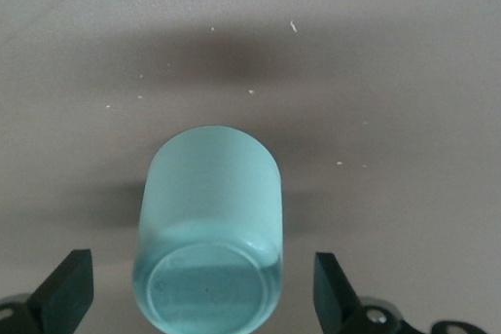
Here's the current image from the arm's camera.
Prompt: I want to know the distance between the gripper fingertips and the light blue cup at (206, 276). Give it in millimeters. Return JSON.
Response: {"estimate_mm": 29}

